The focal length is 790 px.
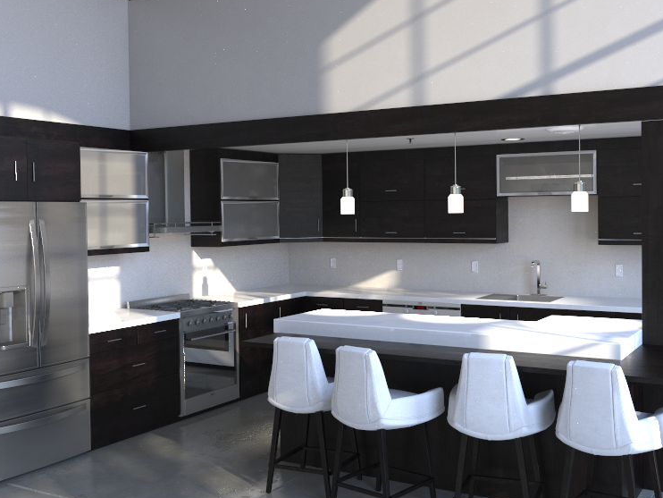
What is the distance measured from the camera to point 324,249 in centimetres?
860

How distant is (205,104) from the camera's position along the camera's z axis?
638 centimetres

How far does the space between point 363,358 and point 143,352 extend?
2.48 metres

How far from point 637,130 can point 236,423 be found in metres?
3.92

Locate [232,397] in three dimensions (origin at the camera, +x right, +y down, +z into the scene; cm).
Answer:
(-86, 130, 702)

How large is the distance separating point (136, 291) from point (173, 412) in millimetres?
1160

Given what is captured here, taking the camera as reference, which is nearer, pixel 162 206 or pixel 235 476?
pixel 235 476

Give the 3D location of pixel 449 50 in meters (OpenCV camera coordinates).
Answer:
(0.79, -1.33, 5.24)

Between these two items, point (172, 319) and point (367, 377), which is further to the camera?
point (172, 319)

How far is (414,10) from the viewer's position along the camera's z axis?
17.6 feet

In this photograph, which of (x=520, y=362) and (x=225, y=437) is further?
(x=225, y=437)

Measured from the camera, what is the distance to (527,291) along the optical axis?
741 centimetres

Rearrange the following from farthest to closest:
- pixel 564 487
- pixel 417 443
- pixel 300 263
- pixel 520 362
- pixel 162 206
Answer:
pixel 300 263 > pixel 162 206 > pixel 417 443 > pixel 520 362 > pixel 564 487

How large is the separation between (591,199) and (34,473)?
501 centimetres

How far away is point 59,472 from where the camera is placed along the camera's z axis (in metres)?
5.29

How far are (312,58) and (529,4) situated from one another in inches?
65.3

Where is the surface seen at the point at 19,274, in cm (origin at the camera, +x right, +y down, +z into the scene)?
(-199, 16, 515)

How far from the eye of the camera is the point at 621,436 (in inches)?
145

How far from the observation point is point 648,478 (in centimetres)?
468

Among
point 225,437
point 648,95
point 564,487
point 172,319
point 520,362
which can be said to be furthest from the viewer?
point 172,319

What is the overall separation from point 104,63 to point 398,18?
2600 mm

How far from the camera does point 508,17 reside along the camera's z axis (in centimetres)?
501

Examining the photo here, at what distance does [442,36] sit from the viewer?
5.26 metres
